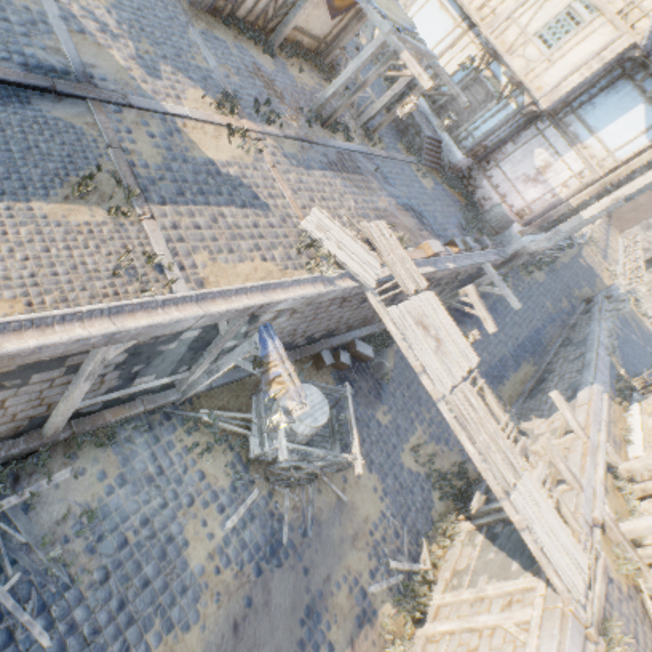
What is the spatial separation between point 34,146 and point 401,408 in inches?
499

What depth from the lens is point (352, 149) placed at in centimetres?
1492

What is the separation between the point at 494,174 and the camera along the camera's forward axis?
806 inches

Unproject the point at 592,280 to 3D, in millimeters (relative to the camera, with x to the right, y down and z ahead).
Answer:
(15220, -2933, 32375)

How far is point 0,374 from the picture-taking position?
5.77m

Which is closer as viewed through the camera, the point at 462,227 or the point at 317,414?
the point at 317,414

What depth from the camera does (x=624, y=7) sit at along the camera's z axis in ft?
54.7

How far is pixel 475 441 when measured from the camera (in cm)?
1093

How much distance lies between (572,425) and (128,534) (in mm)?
12525

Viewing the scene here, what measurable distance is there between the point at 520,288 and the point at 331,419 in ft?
58.2

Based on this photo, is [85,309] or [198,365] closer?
[85,309]

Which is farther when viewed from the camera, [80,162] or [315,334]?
[315,334]

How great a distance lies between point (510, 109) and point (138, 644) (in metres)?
19.2

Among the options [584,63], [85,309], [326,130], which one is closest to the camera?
[85,309]

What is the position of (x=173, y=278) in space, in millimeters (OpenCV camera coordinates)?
(-2215, -690, 7092)

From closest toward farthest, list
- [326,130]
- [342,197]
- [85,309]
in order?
[85,309] < [342,197] < [326,130]

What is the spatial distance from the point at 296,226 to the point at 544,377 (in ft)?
51.8

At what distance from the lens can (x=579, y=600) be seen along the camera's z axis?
426 inches

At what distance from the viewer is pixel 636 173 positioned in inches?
801

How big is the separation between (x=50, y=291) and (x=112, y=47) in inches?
237

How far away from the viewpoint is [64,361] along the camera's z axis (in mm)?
6483

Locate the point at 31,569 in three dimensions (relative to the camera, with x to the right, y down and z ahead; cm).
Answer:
(-426, 347, 728)

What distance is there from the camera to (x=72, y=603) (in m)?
7.53
